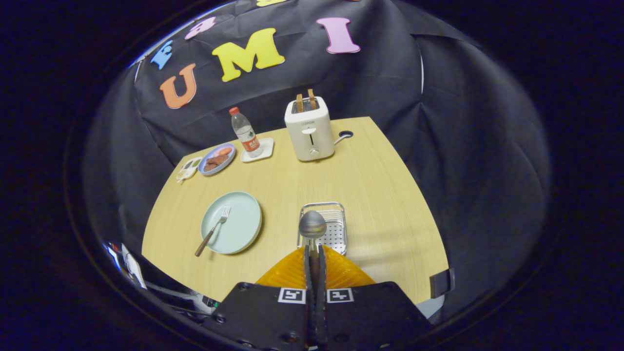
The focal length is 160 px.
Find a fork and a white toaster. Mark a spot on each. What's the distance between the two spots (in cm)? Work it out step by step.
Fork: pixel (226, 207), depth ~ 40.0 cm
White toaster: pixel (308, 126), depth ~ 38.6 cm
Offset across the image ~ 35.3 cm
Depth offset = 40.0 - 38.6 = 1.4 cm
Straight-line distance = sqrt(offset across the image**2 + depth offset**2) = sqrt(35.3**2 + 1.4**2) = 35.3 cm
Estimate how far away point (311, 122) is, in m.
0.378
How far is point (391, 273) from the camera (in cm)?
21.8
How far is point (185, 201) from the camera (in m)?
0.459
